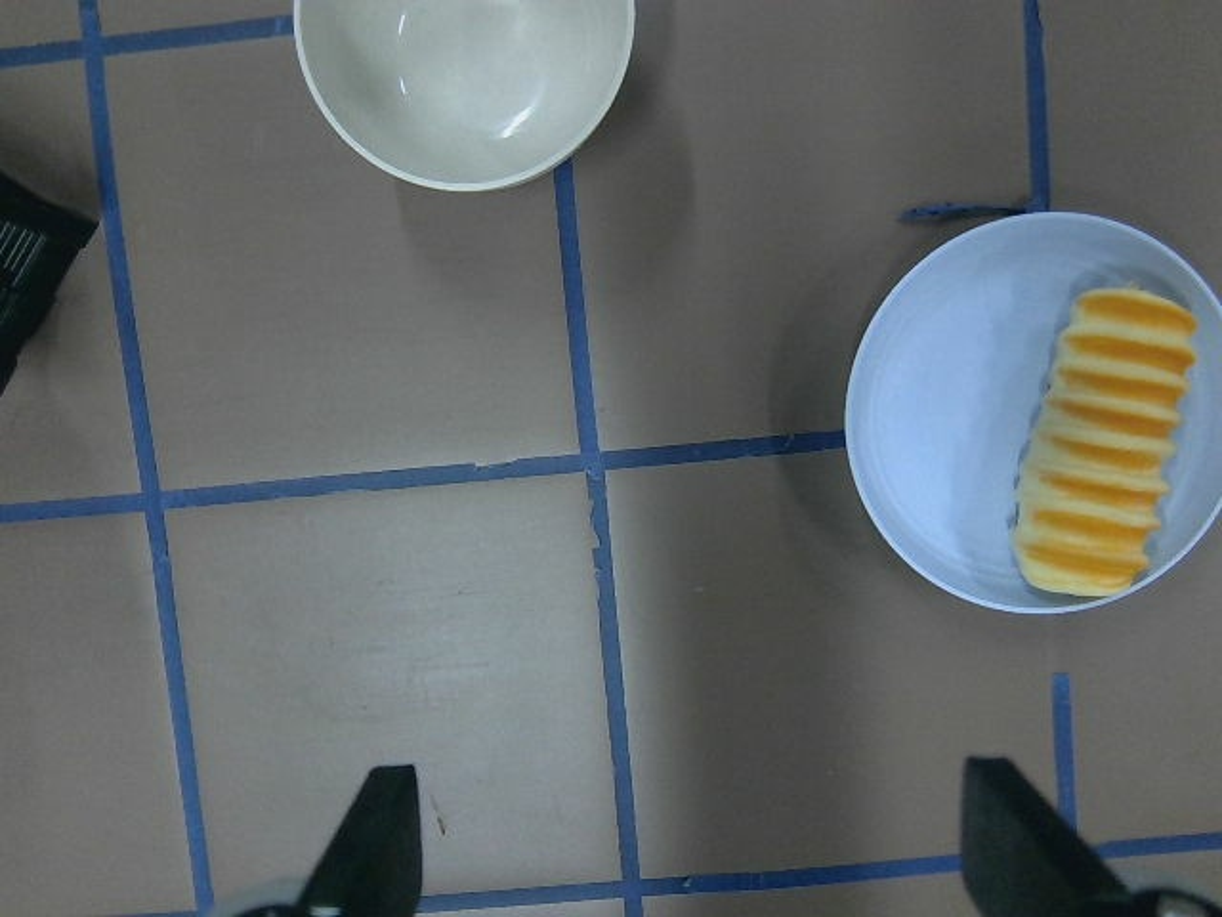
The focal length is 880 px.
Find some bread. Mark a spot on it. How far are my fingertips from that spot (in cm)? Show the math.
Where the fingertips would meet: pixel (684, 778), depth ≈ 16.0 cm
Bread: pixel (1108, 469), depth ≈ 43.5 cm
Ahead = object depth − fingertip depth = 43.5 − 16.0 = 27.5 cm
Right of the fingertips ≈ 22.9 cm
Down from the fingertips ≈ -5.3 cm
Straight-line distance = √(ahead² + right² + down²) = √(27.5² + 22.9² + (-5.3)²) = 36.2 cm
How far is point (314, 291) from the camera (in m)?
0.47
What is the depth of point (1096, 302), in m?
0.44
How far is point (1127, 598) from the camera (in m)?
0.48
